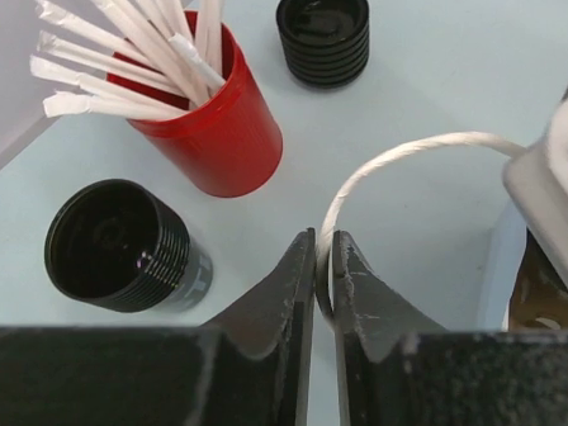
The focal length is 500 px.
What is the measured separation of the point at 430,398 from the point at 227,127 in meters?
0.376

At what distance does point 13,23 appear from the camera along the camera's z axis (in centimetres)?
50.7

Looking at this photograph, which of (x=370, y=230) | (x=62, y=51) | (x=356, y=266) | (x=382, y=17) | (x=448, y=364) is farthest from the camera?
(x=382, y=17)

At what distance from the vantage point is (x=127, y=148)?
1.793ft

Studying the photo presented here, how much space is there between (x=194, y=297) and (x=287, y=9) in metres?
0.282

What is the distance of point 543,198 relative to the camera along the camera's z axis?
0.121 metres

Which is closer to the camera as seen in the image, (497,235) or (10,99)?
(497,235)

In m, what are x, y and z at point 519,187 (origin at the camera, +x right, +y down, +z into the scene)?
(0.062, -0.007, 0.126)

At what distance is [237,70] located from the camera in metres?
0.373

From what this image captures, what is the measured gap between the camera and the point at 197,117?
0.370m

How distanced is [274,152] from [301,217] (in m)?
0.068

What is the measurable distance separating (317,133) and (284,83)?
0.074 m

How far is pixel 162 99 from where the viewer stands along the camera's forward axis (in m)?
0.436

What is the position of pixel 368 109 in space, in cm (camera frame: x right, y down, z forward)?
(8.7, -10.6, 49.9)

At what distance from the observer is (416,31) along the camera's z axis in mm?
518

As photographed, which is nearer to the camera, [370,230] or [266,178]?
[370,230]

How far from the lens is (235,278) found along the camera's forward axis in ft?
1.551

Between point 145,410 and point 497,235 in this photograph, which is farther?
point 497,235

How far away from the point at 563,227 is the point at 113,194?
1.092 feet

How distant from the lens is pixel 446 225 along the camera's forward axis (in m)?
0.445

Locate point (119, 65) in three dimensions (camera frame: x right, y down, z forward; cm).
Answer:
(-12.8, -11.6, 39.3)

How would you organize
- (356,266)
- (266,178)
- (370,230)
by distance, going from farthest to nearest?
(266,178), (370,230), (356,266)

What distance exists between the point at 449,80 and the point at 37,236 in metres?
0.455
